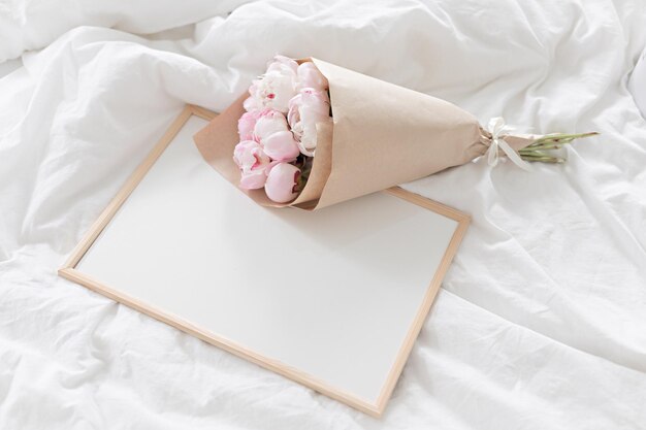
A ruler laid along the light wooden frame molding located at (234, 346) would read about 0.45m.
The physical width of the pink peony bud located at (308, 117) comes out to 0.06m.
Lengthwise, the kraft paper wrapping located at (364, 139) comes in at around 0.44m.
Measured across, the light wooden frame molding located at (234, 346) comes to 0.32m.
